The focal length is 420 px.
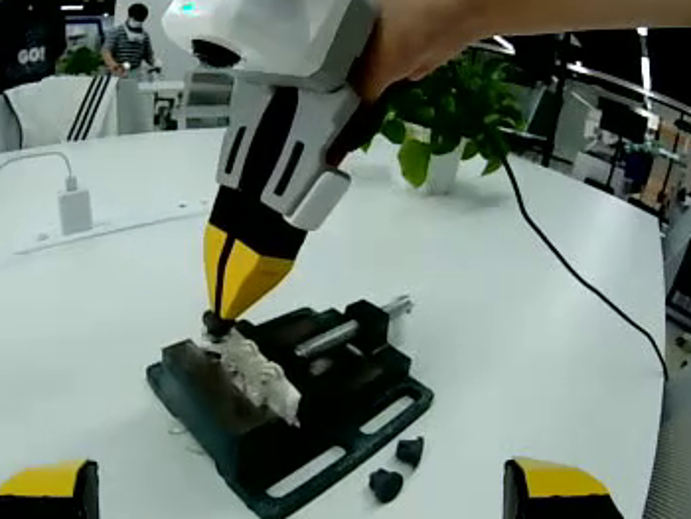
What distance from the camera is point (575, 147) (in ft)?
14.16

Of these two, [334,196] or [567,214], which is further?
[567,214]

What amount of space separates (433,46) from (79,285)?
0.35 metres

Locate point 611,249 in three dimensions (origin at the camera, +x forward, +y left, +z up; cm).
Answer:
(74.8, -55.7, 3.0)

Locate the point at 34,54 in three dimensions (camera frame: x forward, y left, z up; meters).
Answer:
(1.550, 1.572, 1.134)

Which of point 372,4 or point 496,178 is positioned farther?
point 496,178

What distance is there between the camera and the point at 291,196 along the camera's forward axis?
0.18 m

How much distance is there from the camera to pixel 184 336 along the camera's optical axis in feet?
0.97

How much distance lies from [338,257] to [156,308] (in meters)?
0.22

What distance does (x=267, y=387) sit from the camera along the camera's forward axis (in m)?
0.20

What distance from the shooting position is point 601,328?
1.434 feet

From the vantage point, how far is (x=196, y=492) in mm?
181

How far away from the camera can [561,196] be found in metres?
1.13

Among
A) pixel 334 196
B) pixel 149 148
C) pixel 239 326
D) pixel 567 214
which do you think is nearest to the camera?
pixel 334 196

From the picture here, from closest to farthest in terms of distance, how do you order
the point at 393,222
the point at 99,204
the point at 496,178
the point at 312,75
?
the point at 312,75 → the point at 99,204 → the point at 393,222 → the point at 496,178

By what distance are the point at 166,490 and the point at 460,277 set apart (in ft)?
1.30

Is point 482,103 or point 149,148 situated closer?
point 482,103

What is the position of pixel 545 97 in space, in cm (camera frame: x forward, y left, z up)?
(183.7, -102.9, 82.1)

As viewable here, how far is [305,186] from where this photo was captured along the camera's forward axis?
177 millimetres

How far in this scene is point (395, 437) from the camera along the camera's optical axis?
245 millimetres

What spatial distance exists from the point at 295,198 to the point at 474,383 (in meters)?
0.22

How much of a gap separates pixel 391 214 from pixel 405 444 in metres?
0.47

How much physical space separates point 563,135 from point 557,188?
3.99 metres
